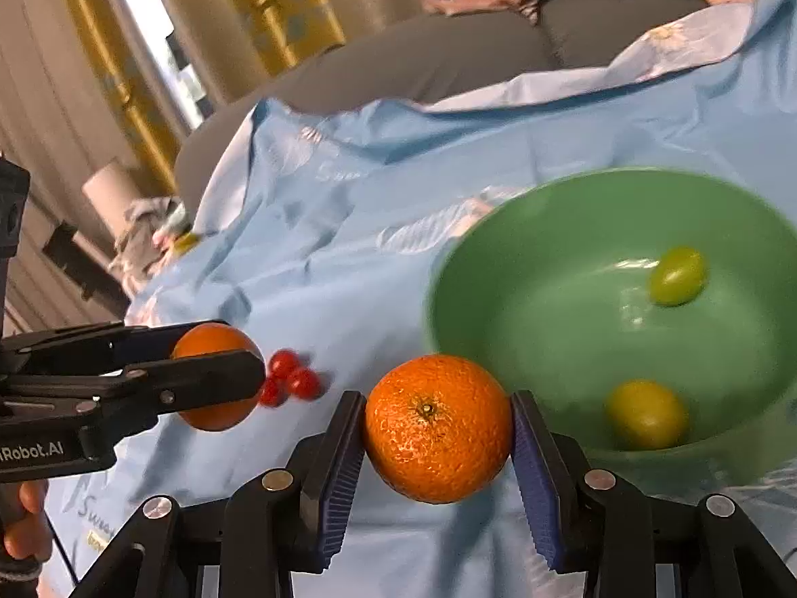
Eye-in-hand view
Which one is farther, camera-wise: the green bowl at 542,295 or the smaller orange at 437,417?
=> The green bowl.
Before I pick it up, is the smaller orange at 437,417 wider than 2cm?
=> Yes.
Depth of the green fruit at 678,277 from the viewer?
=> 0.231m.
